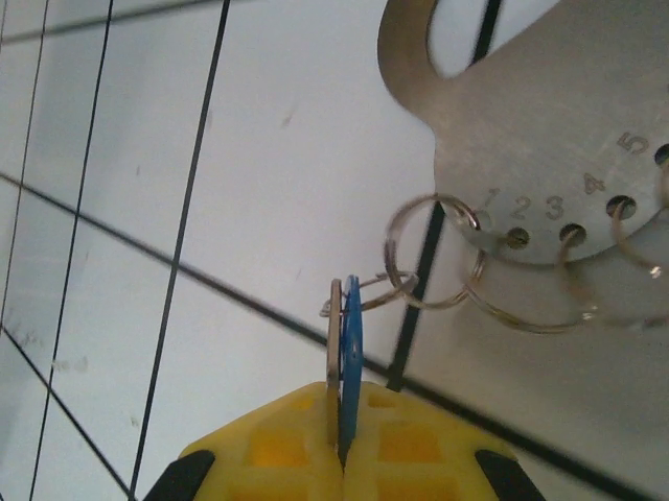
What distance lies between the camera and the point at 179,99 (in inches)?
6.41

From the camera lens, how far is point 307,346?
11.5 cm

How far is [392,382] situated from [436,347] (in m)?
0.015

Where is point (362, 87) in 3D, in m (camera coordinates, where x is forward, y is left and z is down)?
(0.109, -0.007, -0.044)

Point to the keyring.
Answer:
(554, 137)

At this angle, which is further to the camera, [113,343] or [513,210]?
[113,343]

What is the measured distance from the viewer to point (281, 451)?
7.2cm

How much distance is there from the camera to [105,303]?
7.59 inches

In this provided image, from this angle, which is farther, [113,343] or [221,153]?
[113,343]

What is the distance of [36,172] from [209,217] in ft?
0.623

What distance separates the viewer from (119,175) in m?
0.190

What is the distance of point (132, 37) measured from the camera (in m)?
0.190

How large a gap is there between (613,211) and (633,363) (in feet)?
0.088

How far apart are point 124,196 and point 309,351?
12.6 cm

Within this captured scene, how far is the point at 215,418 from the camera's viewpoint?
13.8 cm

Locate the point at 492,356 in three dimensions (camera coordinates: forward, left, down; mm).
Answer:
(85, -33, 21)

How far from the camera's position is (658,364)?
0.224 feet

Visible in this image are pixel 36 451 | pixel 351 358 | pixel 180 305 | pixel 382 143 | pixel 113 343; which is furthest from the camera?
pixel 36 451
